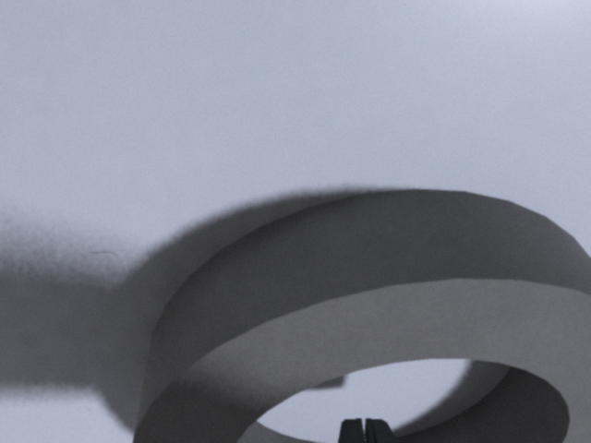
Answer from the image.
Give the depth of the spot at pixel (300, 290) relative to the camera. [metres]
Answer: Roughly 0.079 metres.
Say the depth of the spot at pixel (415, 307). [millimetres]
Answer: It's about 78 millimetres away.
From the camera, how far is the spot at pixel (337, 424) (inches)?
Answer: I'd say 5.7 inches.
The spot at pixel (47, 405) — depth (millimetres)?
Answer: Estimated at 126 millimetres.
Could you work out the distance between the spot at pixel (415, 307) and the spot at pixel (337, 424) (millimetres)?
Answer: Around 81 millimetres, point to point.
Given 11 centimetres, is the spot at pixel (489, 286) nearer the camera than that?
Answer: Yes
